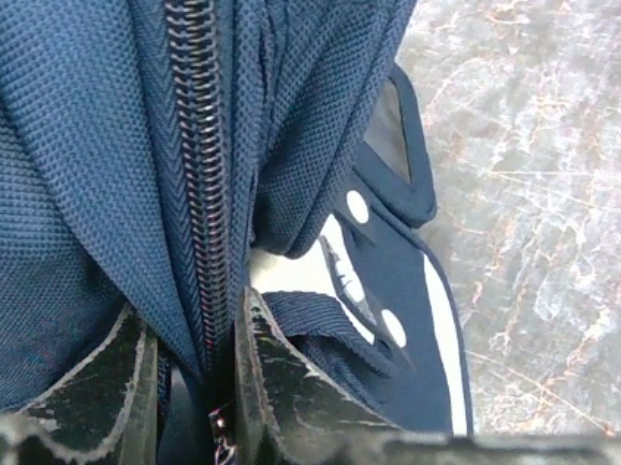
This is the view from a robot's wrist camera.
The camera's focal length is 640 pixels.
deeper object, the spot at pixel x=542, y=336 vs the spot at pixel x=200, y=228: spot at pixel x=542, y=336
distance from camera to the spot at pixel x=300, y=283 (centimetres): 17.1
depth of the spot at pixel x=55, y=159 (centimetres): 8.7
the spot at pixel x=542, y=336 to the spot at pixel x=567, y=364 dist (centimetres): 1.9
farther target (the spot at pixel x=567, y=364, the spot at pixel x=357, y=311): spot at pixel x=567, y=364
